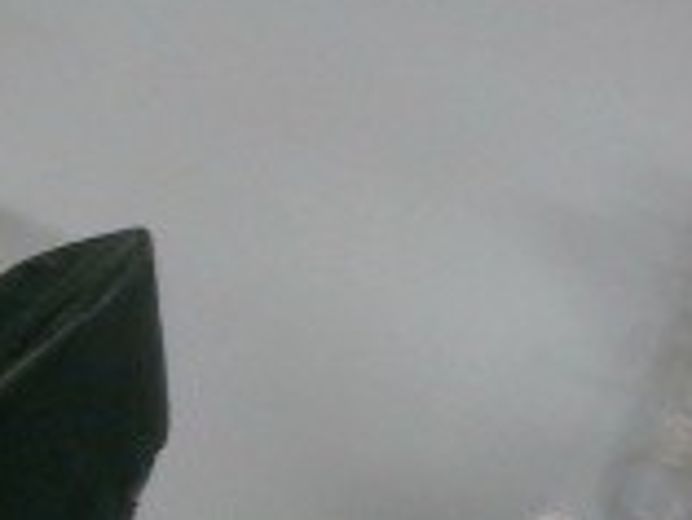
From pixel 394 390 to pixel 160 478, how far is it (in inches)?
2.36

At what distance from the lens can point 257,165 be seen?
1.008ft

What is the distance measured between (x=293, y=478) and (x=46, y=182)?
13.2 centimetres

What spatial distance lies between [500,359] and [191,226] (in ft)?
0.334

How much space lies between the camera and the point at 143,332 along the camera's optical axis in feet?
0.270

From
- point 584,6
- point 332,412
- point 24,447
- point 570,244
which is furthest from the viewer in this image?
point 584,6

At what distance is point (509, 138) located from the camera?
11.89 inches

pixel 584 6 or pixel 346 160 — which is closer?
pixel 346 160

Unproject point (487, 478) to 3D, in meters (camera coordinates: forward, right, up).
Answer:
(0.230, 0.035, -0.052)

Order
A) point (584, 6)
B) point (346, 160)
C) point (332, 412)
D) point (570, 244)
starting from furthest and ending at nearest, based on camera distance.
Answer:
1. point (584, 6)
2. point (346, 160)
3. point (570, 244)
4. point (332, 412)

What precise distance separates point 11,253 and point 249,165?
0.072m

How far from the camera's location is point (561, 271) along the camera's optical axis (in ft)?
0.873

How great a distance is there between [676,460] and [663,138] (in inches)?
4.50

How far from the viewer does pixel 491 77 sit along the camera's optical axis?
0.321m

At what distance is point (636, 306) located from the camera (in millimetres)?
256

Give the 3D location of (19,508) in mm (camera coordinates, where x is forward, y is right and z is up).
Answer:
(68, -21, -16)

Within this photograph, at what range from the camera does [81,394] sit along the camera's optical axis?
7.4 centimetres

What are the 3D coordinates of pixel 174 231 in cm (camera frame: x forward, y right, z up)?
(29.3, -4.9, 0.9)

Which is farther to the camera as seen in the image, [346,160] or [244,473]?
[346,160]

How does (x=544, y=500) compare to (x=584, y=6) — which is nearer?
(x=544, y=500)

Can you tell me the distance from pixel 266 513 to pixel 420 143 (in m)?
0.127

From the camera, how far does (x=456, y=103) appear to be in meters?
0.314

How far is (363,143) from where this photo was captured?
1.009ft
